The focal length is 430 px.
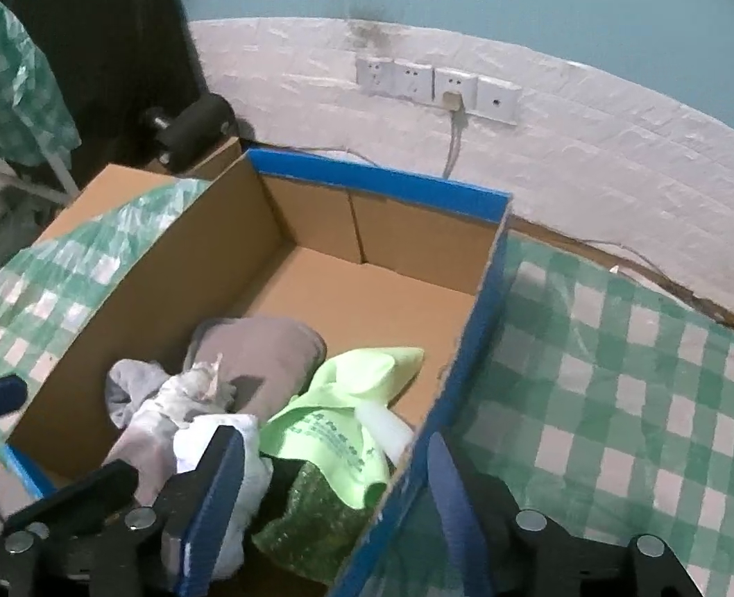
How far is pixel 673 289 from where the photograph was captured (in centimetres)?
75.6

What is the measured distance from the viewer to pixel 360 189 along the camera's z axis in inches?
12.51

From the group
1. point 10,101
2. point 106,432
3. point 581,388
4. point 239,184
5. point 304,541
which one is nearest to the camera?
point 304,541

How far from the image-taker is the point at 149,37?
0.801m

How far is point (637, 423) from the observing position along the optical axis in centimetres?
28.8

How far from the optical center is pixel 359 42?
2.468 feet

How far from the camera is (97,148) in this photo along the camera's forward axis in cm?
83.3

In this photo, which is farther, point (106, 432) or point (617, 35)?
point (617, 35)

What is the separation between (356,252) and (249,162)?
123 mm

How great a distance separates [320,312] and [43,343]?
0.323 m

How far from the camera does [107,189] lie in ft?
1.653

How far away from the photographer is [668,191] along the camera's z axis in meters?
0.634

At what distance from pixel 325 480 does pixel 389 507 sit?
5.8 centimetres

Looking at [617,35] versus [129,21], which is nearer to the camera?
[617,35]

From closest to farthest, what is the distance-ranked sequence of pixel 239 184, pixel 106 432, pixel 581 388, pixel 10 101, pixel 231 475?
pixel 231 475 < pixel 106 432 < pixel 581 388 < pixel 239 184 < pixel 10 101

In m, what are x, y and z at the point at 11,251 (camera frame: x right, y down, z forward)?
(-1.135, -0.179, 1.026)

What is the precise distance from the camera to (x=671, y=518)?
0.242 m

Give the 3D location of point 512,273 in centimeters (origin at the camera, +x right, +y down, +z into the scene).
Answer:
(12.6, -2.3, 35.6)

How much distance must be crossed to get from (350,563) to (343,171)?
0.257 meters

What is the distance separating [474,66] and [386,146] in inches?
12.16

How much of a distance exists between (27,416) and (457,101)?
810 millimetres

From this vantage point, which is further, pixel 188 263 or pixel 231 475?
pixel 188 263

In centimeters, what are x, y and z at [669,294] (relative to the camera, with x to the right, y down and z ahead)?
(65.4, -2.1, 75.9)
